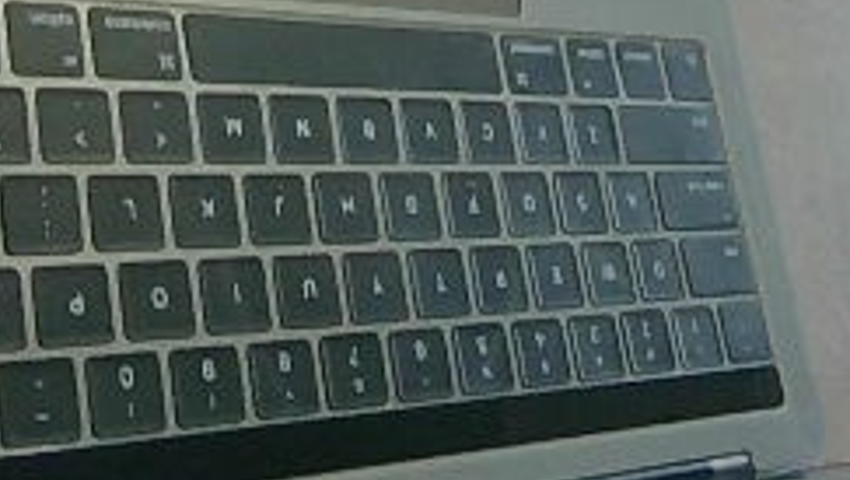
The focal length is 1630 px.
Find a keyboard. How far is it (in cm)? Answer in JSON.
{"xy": [64, 257], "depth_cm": 33.3}
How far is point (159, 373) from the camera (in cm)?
33.6
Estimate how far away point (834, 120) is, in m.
0.521
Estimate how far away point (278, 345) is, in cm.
35.5
